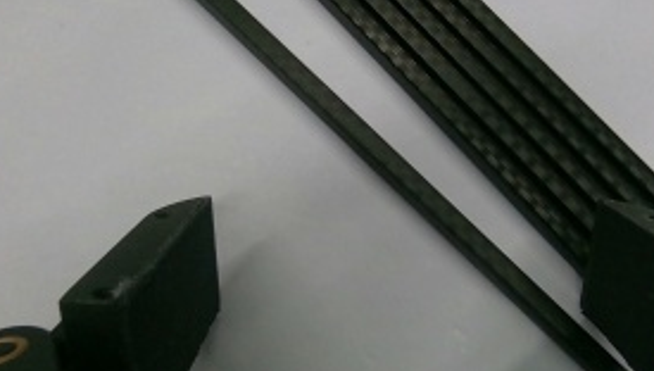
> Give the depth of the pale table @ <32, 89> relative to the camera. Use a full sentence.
The distance between the lens and the pale table @ <32, 89> is 5.1 inches.
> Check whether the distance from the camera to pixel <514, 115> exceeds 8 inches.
No.
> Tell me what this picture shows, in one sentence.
Several long black strips with a checkered, woven look lie on a pale surface, with black gripper fingers at the lower edges.
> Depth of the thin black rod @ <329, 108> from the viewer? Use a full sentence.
The thin black rod @ <329, 108> appears at a camera distance of 4.8 inches.
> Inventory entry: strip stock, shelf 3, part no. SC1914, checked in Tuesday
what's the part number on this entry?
SC1914
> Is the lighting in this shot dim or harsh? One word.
Dim
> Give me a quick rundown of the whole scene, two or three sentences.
One long dark strip runs diagonally across a plain pale surface, with a group of similar strips side by side at the upper right. Black gripper fingers come in at the lower left and the right edge. Nothing else is on the visible part of the surface.
